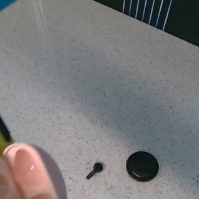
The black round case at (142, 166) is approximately 5 centimetres in width.
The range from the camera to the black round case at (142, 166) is 38 centimetres.
